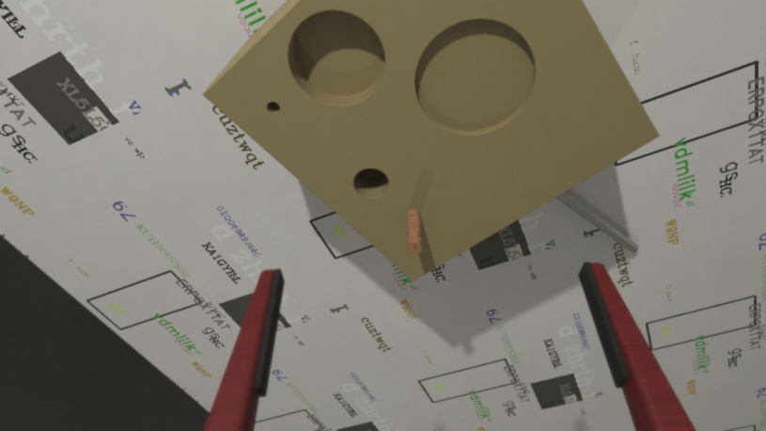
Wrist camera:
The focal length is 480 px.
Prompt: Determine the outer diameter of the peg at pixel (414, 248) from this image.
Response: 0.2 inches

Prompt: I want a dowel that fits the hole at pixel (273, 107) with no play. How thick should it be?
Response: 0.2 inches

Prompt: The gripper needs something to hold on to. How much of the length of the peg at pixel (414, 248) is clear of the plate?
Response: 0.8 inches

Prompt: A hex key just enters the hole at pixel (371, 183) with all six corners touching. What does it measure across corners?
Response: 0.6 inches

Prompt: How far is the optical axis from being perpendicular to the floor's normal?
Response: 53 degrees

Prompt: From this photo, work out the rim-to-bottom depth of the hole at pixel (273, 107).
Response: 0.3 inches

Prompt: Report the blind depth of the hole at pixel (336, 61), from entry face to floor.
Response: 0.4 inches

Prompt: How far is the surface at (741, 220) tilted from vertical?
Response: 90 degrees

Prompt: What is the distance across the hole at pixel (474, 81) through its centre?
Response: 1.6 inches

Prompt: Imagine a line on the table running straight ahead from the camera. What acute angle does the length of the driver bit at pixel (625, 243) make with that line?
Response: 56 degrees

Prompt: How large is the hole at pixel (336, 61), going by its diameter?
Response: 1.3 inches

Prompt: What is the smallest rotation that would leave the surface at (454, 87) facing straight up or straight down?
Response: 0 degrees

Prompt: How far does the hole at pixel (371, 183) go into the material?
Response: 0.6 inches

